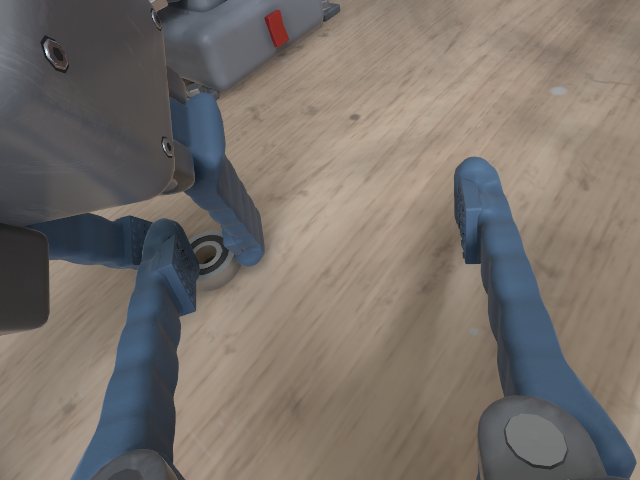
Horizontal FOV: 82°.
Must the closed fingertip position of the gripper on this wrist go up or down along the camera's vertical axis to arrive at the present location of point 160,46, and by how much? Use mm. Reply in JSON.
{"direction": "up", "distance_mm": 31}

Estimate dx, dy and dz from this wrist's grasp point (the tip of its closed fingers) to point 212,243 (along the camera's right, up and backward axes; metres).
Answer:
(-0.061, -0.013, -0.036)

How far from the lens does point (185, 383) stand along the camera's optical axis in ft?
0.57

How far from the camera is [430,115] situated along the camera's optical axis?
26.4 centimetres

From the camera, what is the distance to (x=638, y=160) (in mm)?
206

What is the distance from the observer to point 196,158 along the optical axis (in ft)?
0.31

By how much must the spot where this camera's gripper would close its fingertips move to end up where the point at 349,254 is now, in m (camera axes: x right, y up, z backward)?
(0.017, -0.019, -0.027)

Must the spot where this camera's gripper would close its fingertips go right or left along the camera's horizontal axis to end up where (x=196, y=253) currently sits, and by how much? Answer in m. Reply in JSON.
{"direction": "left", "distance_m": 0.070}

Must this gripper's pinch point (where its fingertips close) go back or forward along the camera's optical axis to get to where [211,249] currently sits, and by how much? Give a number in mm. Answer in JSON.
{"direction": "forward", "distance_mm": 39}

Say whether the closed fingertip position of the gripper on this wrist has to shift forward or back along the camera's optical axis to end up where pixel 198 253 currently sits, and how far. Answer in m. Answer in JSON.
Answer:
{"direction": "forward", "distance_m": 0.036}

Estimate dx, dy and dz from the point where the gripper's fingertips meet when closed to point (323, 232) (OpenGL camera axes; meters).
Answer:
(0.003, -0.006, -0.040)

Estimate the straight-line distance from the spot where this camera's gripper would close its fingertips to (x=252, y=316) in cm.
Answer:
6.2

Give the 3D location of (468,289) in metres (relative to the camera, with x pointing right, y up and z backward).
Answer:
(0.071, -0.024, -0.178)

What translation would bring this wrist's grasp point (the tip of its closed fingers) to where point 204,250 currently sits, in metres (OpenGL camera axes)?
(-0.066, -0.017, -0.038)

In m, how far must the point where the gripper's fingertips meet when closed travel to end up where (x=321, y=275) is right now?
0.04

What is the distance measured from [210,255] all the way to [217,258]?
0.67 inches

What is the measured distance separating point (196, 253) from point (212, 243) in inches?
0.41

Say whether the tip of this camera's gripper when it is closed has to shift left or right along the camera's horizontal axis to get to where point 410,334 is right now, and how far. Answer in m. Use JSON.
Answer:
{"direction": "right", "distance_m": 0.042}

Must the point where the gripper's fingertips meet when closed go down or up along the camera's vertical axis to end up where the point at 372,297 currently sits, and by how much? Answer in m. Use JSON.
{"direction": "down", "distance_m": 0.039}
